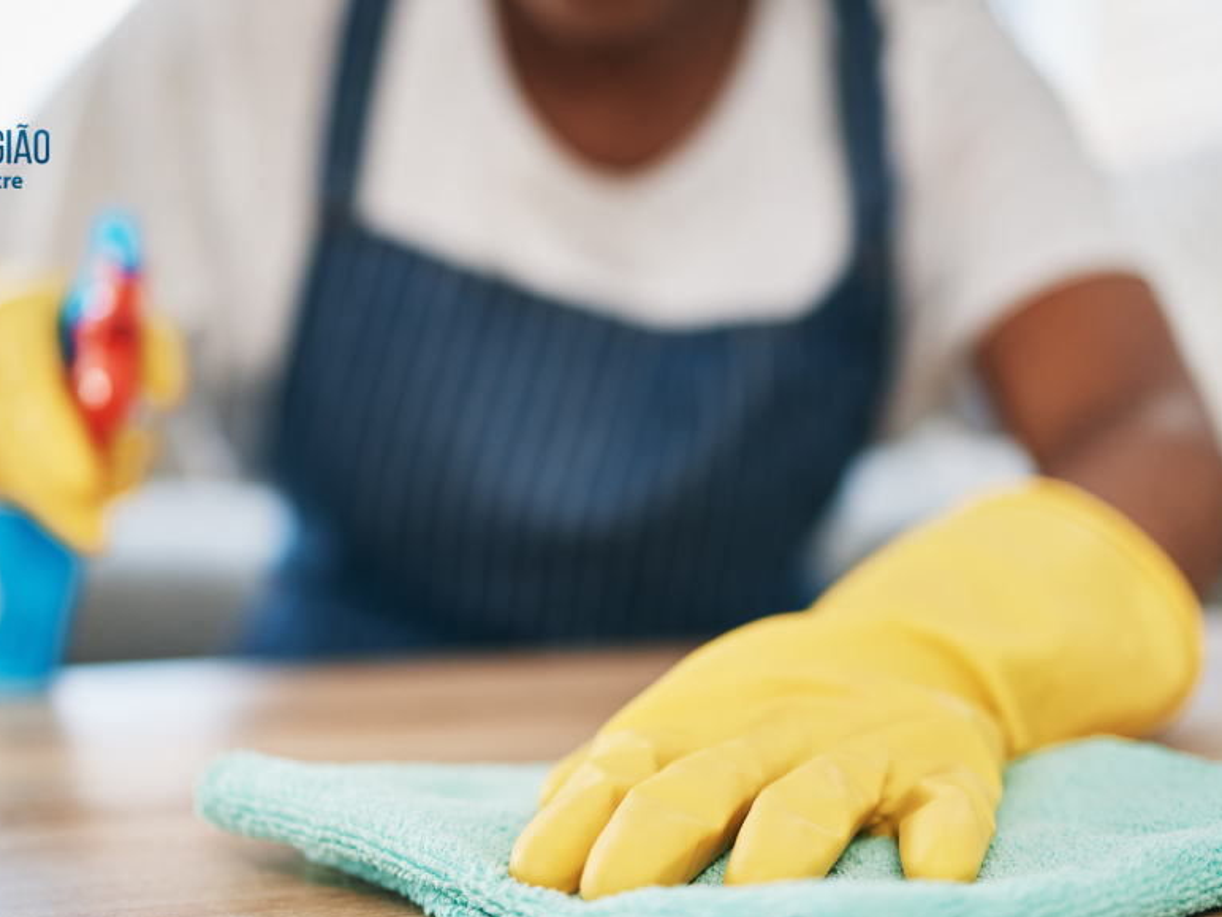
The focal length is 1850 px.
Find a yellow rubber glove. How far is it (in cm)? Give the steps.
Position in the image: (882, 703)
Edges: (512, 870), (1181, 575)
Size in pixels = √((1181 - 512)² + (870 - 575)²) = 731 px
True size ≈ 24.9 cm
Distance from the camera = focal length × true size / size in pixels = 1850 × 24.9 / 731 = 63.0 cm
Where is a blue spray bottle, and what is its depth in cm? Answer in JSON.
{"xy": [2, 545], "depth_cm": 92.6}
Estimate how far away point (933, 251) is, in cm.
118.2
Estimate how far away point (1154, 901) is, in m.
0.502
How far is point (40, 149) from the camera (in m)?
1.180
